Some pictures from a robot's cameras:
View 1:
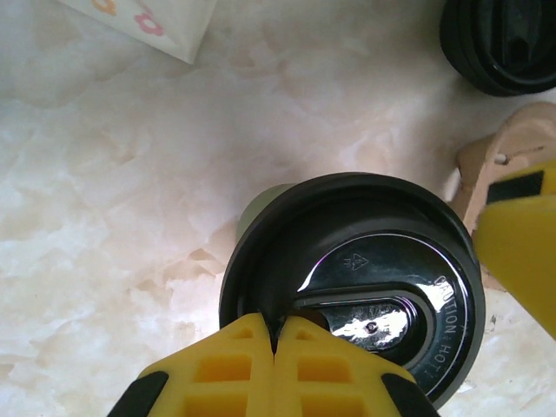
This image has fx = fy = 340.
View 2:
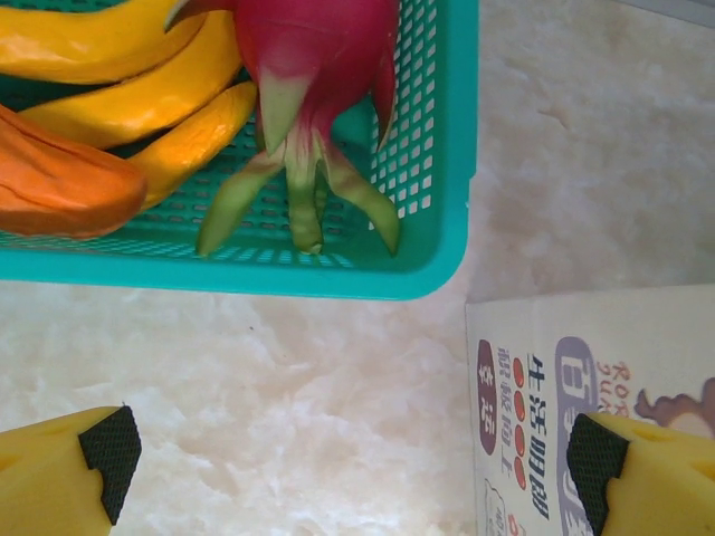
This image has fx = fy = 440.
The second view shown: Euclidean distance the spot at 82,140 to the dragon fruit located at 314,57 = 14.4 centimetres.
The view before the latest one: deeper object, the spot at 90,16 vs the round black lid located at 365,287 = The spot at 90,16.
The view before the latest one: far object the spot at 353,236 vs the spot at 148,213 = The spot at 148,213.
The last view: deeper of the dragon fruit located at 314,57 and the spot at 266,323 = The spot at 266,323.
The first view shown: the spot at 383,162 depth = 21.8 centimetres.
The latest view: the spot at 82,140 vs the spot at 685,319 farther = The spot at 82,140.
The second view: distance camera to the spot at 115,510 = 8.8 centimetres.
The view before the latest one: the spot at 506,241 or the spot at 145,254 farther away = The spot at 145,254.
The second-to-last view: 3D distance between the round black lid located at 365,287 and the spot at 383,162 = 14.1 centimetres.
